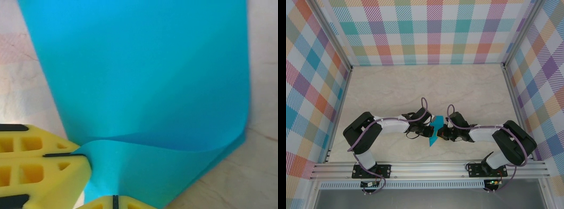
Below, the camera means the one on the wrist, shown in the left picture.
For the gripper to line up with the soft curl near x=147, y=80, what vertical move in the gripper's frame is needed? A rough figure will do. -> It's 6 centimetres up.
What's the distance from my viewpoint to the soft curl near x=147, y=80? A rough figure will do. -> The camera is 7 centimetres from the soft curl near x=147, y=80.
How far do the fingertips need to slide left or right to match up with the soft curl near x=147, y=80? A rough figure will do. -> Maybe 1 centimetre to the right.
